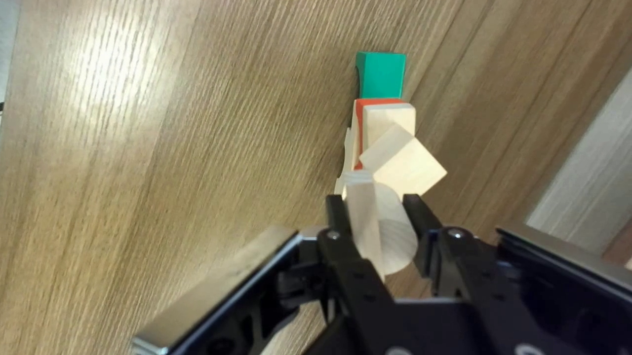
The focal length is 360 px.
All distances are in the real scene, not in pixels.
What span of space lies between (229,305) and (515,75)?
313mm

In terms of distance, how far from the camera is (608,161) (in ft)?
1.144

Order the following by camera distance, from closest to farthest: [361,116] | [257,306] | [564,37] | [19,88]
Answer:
1. [257,306]
2. [361,116]
3. [19,88]
4. [564,37]

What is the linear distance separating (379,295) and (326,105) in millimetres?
229

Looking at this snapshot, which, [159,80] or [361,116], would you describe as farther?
[159,80]

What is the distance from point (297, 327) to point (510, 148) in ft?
0.909

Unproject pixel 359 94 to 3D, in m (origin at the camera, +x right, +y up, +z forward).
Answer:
(0.033, 0.066, 0.281)

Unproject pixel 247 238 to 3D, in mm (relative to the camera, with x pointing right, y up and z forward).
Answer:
(-64, -55, 333)

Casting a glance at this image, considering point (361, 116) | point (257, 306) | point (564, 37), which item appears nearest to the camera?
point (257, 306)

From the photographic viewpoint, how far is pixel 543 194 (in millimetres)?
356

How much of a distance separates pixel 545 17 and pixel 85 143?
1.252 feet

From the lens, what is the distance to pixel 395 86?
271 mm

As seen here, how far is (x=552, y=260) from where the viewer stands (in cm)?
11.2

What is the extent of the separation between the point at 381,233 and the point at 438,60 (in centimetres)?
20.5

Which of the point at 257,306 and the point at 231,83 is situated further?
the point at 231,83

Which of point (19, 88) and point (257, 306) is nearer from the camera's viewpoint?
point (257, 306)

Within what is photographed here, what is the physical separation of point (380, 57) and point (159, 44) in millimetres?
163

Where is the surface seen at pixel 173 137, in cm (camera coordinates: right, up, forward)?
(-11.6, 3.3, 29.2)

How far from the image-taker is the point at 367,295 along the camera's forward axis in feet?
0.291

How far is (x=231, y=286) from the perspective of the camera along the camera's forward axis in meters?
0.099

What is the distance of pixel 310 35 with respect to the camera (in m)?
0.278

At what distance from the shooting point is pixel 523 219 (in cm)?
36.4

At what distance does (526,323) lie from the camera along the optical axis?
0.078 metres
